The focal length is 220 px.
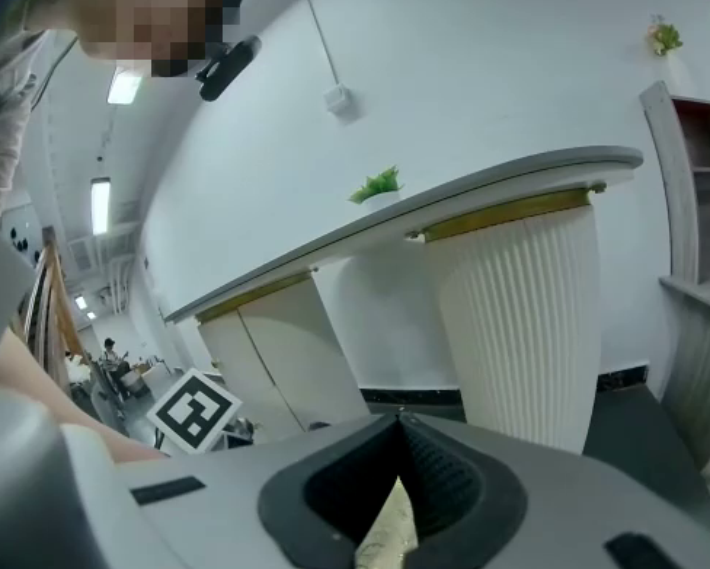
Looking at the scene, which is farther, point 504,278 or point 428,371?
point 428,371

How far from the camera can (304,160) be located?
34.35 inches

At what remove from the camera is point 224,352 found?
0.543m

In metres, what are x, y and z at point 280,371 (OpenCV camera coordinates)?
(-0.205, 0.227, 0.561)

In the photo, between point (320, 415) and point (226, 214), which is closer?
point (320, 415)

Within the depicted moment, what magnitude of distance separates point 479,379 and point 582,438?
27.0cm

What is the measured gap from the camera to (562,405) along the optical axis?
0.208 metres

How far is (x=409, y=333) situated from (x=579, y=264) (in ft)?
2.316

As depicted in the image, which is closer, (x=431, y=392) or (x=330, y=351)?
(x=330, y=351)

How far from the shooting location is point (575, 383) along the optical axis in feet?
0.637

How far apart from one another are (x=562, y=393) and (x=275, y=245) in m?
1.156

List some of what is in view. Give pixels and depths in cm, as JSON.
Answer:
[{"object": "ribbed white pedestal", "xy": [523, 316], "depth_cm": 22.2}]

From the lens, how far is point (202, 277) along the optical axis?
1590 millimetres

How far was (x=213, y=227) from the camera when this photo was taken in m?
1.341

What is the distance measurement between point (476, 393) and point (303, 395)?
0.466 m

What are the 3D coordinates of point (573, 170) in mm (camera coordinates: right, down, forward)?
(168, -99, 115)

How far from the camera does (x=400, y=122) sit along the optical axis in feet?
2.130

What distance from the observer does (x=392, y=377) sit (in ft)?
3.105
